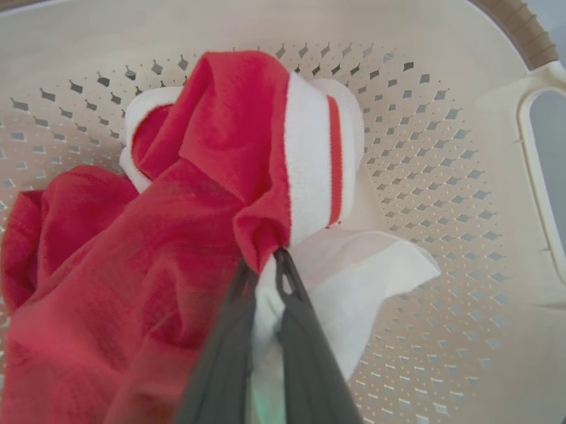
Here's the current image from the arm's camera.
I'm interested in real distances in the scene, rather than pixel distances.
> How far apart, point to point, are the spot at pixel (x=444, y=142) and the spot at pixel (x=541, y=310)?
96 mm.
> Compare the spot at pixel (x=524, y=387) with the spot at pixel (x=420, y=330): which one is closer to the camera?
The spot at pixel (x=524, y=387).
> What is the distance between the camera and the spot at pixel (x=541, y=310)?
138 mm.
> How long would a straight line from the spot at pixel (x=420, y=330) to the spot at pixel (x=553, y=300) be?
79 mm.
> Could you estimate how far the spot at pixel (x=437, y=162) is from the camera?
168 mm.
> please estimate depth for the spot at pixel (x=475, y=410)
151 mm.
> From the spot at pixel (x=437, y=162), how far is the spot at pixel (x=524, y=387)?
122 mm.
